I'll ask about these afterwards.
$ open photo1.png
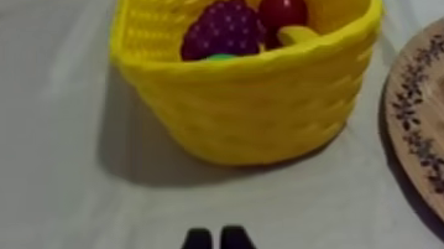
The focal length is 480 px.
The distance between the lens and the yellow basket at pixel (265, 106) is 29.7 centimeters.
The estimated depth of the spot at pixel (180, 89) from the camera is 29.3 centimeters.
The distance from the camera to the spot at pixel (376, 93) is 37.7 centimeters.
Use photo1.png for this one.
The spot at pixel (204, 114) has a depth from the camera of 30.6 centimeters.
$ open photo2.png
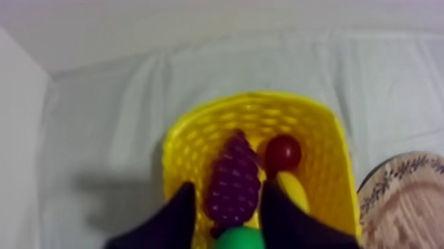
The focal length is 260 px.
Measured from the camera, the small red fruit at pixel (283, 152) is 31.0 centimeters away.
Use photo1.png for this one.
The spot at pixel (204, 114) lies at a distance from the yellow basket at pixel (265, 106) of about 3.9 centimeters.
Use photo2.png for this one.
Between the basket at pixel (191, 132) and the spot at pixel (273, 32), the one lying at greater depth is the spot at pixel (273, 32).
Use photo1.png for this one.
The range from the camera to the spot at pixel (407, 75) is 37.3 centimeters.
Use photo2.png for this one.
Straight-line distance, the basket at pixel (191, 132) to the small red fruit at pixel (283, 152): 11.9 centimeters.
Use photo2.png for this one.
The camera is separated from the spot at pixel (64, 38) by 33.1 centimeters.
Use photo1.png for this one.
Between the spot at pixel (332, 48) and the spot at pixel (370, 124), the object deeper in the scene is the spot at pixel (370, 124).
